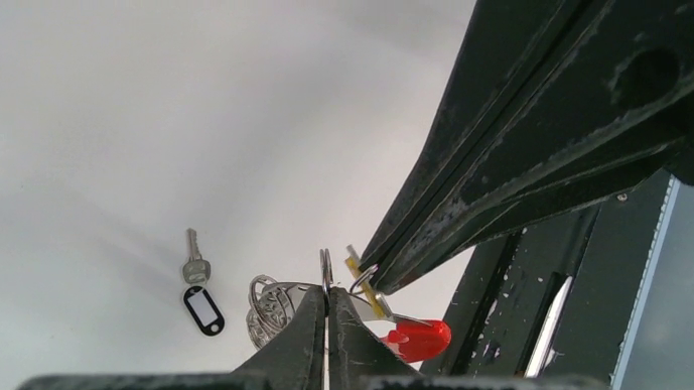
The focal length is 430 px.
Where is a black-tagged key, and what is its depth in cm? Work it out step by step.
Pixel: (206, 316)
Endpoints: (190, 288), (218, 334)
Span in the image = √((218 - 190)² + (334 - 288)²) = 54 px
True span ≈ 4.8 cm
Depth = focal length · true span / span in the image = 430 · 4.8 / 54 = 38.2 cm
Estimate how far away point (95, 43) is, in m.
0.472
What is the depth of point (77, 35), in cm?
47.5
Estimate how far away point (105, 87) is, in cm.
45.5
